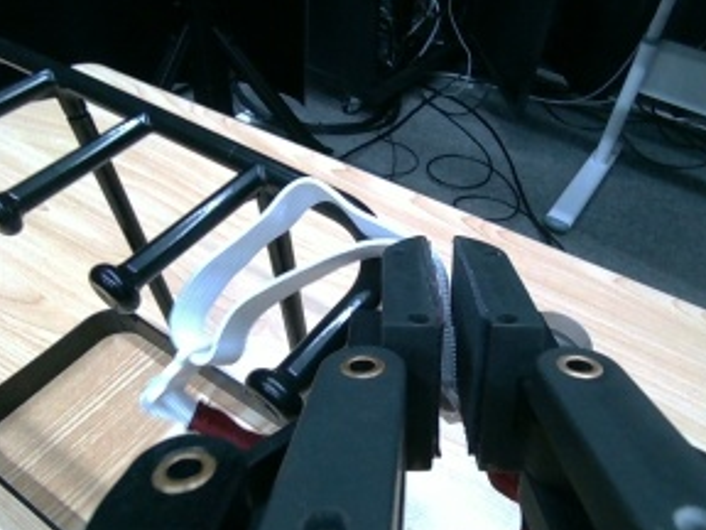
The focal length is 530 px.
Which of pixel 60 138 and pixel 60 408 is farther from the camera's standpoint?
pixel 60 138

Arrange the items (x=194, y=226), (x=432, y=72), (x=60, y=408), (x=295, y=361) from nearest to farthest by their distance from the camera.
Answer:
(x=295, y=361), (x=194, y=226), (x=60, y=408), (x=432, y=72)

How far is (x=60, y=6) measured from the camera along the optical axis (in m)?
1.159

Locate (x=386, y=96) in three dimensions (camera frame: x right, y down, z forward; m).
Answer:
(0.103, -0.509, 1.612)

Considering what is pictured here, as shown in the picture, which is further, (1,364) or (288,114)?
(288,114)

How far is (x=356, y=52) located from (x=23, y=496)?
145.2cm

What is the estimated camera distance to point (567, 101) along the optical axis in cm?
169.6

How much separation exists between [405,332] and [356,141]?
1.561 meters

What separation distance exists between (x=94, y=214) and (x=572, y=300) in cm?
36.2

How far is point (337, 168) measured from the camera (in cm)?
46.6

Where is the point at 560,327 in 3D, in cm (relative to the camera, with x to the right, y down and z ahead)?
(13.8, 4.2, 34.4)

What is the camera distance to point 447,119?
5.496 ft

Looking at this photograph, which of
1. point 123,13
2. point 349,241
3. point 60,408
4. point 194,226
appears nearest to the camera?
point 194,226

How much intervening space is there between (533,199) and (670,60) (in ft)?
1.540

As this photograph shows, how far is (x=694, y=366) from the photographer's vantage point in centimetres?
32.2

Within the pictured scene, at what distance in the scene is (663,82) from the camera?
4.209ft

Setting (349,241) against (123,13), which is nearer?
(349,241)

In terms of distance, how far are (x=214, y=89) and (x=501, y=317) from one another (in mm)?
1527

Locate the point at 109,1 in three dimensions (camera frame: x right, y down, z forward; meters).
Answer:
(-0.552, -0.600, 1.253)

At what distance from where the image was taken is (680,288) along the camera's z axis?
1.193 m

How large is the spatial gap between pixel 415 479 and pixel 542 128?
5.191 ft

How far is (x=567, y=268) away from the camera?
38.2 cm

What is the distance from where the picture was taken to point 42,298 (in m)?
0.366
